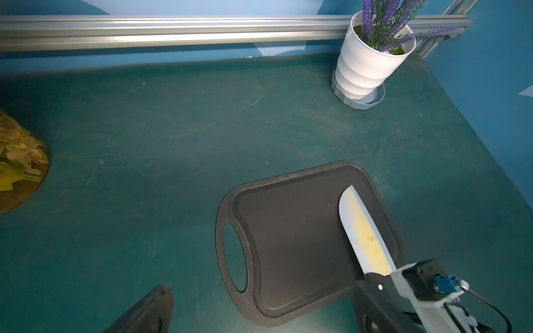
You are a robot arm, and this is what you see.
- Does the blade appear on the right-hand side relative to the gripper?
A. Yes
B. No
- A.
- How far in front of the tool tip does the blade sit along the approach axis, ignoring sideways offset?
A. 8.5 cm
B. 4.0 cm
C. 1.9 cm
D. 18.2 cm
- D.
